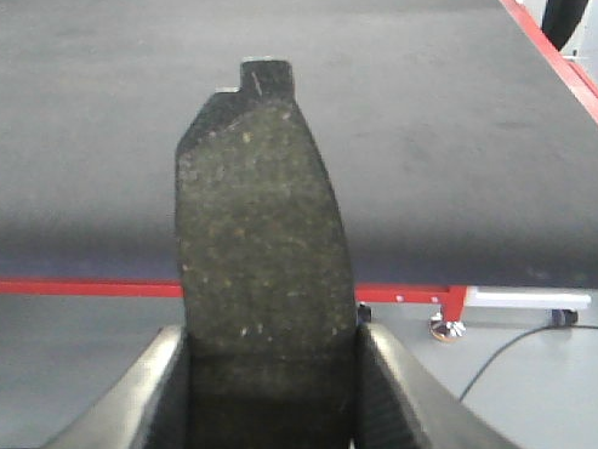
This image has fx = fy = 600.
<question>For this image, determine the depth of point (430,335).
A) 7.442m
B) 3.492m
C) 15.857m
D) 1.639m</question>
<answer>D)</answer>
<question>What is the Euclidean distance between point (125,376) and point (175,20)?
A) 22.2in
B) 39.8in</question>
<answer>B)</answer>
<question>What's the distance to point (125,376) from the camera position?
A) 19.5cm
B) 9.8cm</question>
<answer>B)</answer>
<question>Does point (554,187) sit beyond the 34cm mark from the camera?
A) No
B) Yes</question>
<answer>B)</answer>
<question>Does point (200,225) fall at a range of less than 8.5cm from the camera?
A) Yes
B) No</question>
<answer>B)</answer>
